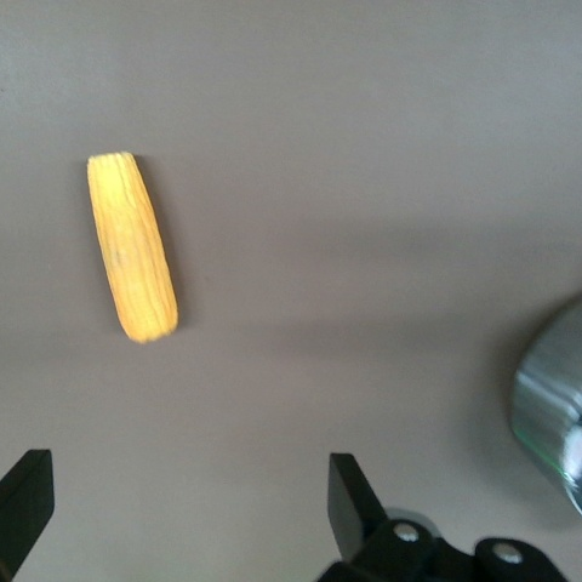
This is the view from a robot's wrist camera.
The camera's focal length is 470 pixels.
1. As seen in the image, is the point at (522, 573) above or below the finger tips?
Below.
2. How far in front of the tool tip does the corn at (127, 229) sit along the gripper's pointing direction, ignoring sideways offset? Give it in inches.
8.3 in.
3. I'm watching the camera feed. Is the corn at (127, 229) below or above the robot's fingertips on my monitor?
Above.
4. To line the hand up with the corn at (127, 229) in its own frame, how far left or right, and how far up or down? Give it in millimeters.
63 mm left, 85 mm up.
